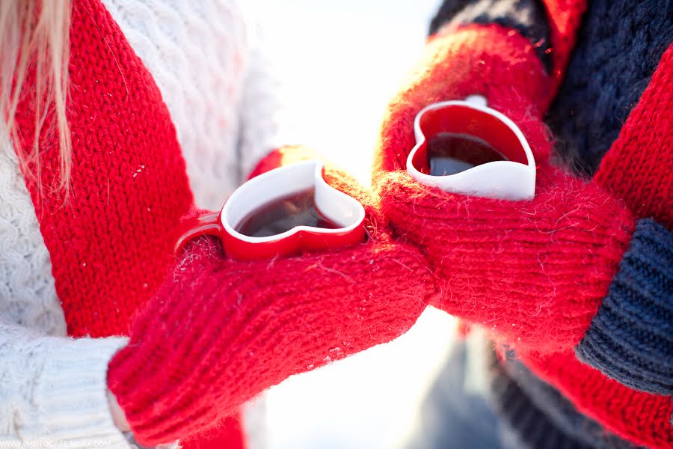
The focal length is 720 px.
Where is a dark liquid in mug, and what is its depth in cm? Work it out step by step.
Pixel: (284, 216)
Edge pixels: (236, 226), (318, 210)
Size in the image = √((318 − 236)² + (226 − 210)²) = 84 px
Real size ≈ 5.6 cm
Depth = focal length × real size / size in the image = 720 × 5.6 / 84 = 48.0 cm
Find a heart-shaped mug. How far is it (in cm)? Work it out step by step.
Pixel: (271, 194)
Edge pixels: (179, 229), (361, 205)
Size in the image = √((361 − 179)² + (229 − 205)²) = 184 px
Real size ≈ 11.9 cm
Depth = focal length × real size / size in the image = 720 × 11.9 / 184 = 46.6 cm
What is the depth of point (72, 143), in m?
0.46
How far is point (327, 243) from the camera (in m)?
0.45
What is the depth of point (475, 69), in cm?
55.2
